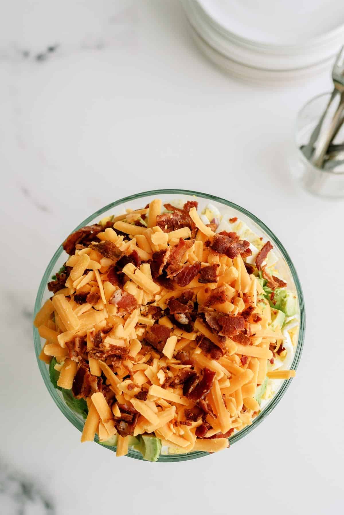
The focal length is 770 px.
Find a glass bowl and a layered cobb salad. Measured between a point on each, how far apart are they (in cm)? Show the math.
Glass bowl: pixel (202, 202), depth ≈ 65.6 cm
Layered cobb salad: pixel (168, 328), depth ≈ 54.5 cm
Difference in the image plane ≈ 10.2 cm
Depth difference = 65.6 − 54.5 = 11.1 cm
Distance = √(difference in the image plane² + depth difference²) = √(10.2² + 11.1²) = 15.1 cm
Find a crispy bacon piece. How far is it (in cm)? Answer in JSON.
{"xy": [81, 237], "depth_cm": 58.6}
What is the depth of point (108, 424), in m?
0.535
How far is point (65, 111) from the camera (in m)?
0.732
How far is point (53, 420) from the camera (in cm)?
67.8
